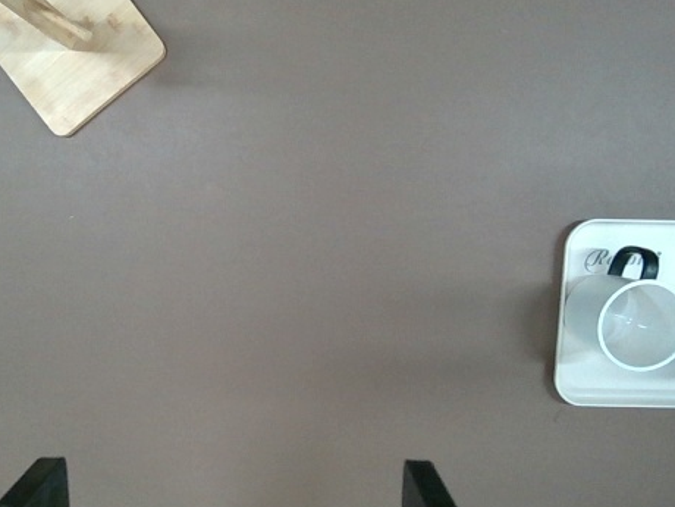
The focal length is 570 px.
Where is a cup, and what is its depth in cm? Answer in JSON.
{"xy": [639, 321], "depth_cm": 65.9}
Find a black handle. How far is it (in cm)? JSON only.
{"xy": [649, 259], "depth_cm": 64.1}
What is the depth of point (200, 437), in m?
0.696
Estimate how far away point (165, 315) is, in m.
0.677
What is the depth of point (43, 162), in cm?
65.8
